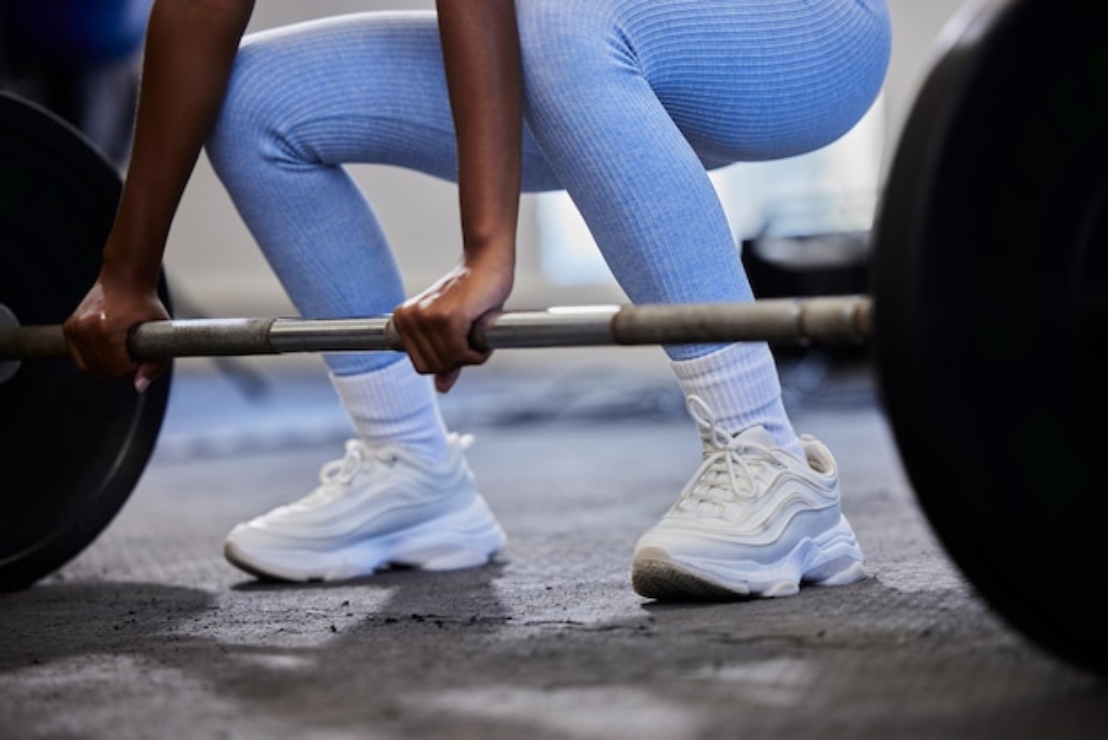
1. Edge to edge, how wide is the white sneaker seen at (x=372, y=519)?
0.3 ft.
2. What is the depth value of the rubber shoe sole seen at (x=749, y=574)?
5.5 ft.
